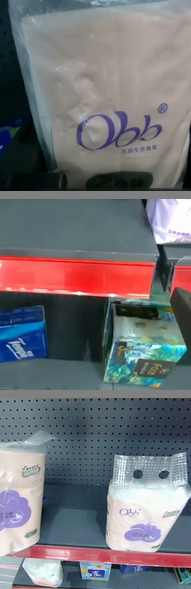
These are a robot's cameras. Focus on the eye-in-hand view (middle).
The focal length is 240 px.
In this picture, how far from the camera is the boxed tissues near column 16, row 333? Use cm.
52.4 centimeters

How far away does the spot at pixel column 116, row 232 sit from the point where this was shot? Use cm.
29.4 centimeters

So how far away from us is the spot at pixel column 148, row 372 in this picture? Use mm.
539 millimeters

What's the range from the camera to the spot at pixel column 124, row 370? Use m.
0.536 meters

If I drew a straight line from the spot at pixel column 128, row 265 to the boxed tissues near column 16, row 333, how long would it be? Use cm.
36.2 centimeters

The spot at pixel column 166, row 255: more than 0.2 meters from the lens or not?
yes

